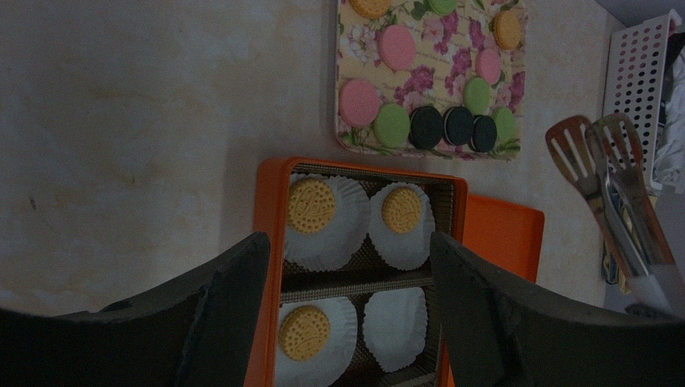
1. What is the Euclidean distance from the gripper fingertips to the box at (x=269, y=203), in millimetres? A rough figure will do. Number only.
129
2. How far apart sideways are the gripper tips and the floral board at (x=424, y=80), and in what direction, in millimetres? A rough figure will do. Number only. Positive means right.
83
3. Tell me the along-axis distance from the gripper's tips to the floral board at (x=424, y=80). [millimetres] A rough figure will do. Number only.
260
